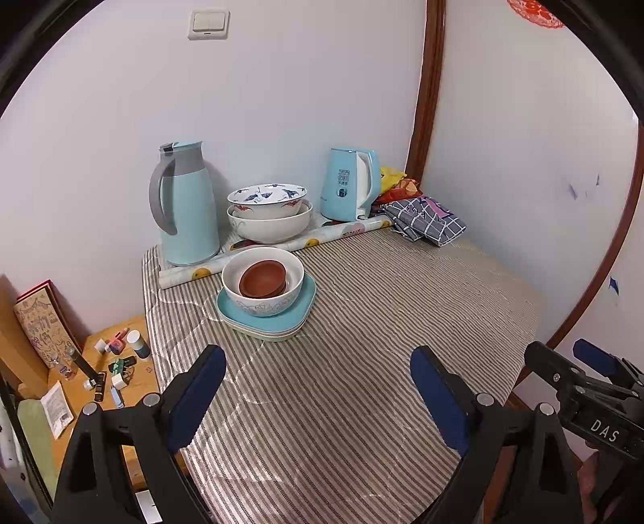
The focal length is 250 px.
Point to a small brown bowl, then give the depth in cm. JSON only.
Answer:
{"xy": [262, 279], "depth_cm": 36.4}

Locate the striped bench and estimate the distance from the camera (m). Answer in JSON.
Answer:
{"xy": [362, 363], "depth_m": 0.340}

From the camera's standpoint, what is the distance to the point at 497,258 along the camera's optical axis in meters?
0.741

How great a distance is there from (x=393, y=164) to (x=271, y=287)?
77.4 cm

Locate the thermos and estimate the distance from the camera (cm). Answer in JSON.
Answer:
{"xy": [187, 206], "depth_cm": 39.4}

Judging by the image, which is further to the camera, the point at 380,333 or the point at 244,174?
the point at 244,174

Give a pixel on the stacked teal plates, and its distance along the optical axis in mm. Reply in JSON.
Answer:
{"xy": [281, 319], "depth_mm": 362}

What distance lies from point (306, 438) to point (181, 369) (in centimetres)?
19.1

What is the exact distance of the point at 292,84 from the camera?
480mm

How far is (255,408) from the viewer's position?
0.270m

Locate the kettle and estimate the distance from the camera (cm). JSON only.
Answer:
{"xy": [349, 190], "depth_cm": 61.1}

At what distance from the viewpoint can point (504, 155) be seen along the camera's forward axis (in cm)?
58.3

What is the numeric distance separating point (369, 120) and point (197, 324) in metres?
0.763

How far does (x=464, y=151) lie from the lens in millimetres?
712

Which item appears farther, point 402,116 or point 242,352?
point 402,116

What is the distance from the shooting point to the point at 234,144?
0.501m

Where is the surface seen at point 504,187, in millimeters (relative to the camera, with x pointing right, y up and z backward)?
(645, 319, -632)

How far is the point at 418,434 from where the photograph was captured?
255mm

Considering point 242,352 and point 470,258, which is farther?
point 470,258

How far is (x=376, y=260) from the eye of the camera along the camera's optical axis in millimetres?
548

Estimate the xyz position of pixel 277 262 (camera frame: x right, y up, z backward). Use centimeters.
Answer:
(-6.2, 2.7, -37.5)

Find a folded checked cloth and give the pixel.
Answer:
(426,220)

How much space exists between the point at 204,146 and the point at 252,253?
306 mm
